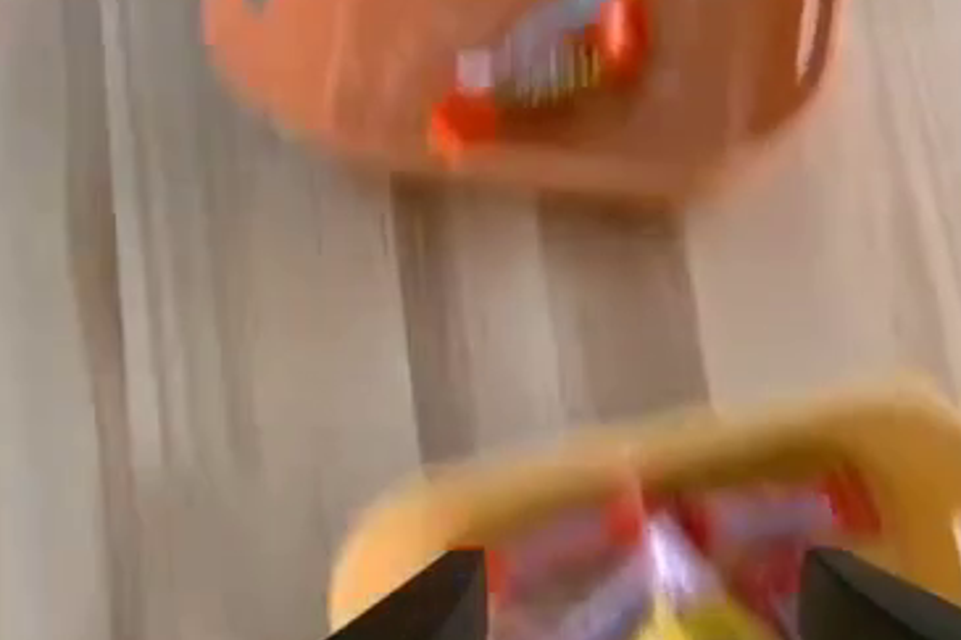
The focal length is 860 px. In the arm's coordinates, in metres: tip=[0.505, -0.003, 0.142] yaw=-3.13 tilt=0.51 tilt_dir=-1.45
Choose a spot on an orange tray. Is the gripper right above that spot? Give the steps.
Orange tray: at (322, 93)
Where the gripper would land: (641, 576)
Gap right in the image ≈ -0.097 m
Gap up in the image ≈ 0.148 m
Image right, in the arm's axes = (cos(yaw), sin(yaw)) = (cos(-3.13), sin(-3.13)) = (-1.000, -0.012)
Image up, in the arm's axes = (-sin(yaw), cos(yaw)) = (0.012, -1.000)
Move = gap right × image right + gap up × image up = -0.097 × (-1.000, -0.012) + 0.148 × (0.012, -1.000) = (0.099, -0.147) m
Target = tip + move = (0.505, -0.003) + (0.099, -0.147) = (0.604, -0.150) m
Distance to move = √(0.099² + (-0.147)²) = 0.177 m
Lined up (within 0.02 m)? 0.177 ≥ 0.02, so no
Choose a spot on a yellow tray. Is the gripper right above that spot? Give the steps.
Yellow tray: at (954, 488)
Where the gripper would land: (641, 576)
Gap right in the image ≈ 0.075 m
Gap up in the image ≈ 0.022 m
Image right, in the arm's axes = (cos(yaw), sin(yaw)) = (cos(-3.13), sin(-3.13)) = (-1.000, -0.012)
Image up, in the arm's axes = (-sin(yaw), cos(yaw)) = (0.012, -1.000)
Move = gap right × image right + gap up × image up = 0.075 × (-1.000, -0.012) + 0.022 × (0.012, -1.000) = (-0.075, -0.023) m
Target = tip + move = (0.505, -0.003) + (-0.075, -0.023) = (0.430, -0.026) m
Distance to move = √((-0.075)² + (-0.023)²) = 0.078 m
Lined up (within 0.02 m)? 0.078 ≥ 0.02, so no
